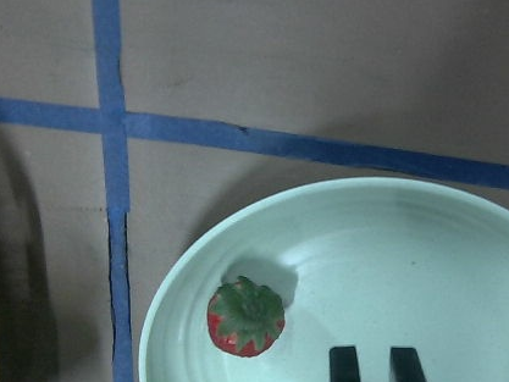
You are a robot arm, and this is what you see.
Set the gripper width for the strawberry near [244, 309]: how wide is it? Don't use digits.

Three centimetres

